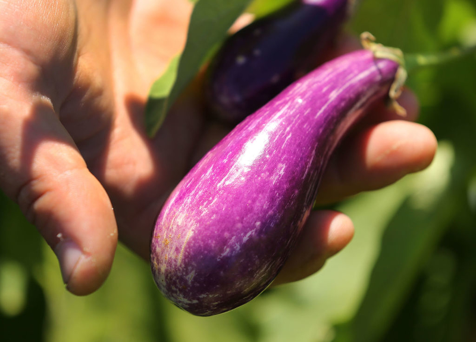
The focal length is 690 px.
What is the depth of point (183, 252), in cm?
19.2
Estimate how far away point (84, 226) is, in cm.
18.5
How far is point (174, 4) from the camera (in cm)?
31.5
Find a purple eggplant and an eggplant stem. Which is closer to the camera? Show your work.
Purple eggplant: at (259, 187), depth ≈ 19.8 cm
Eggplant stem: at (392, 56), depth ≈ 24.4 cm
Comparison: 19.8 < 24.4
Closer to the camera: purple eggplant
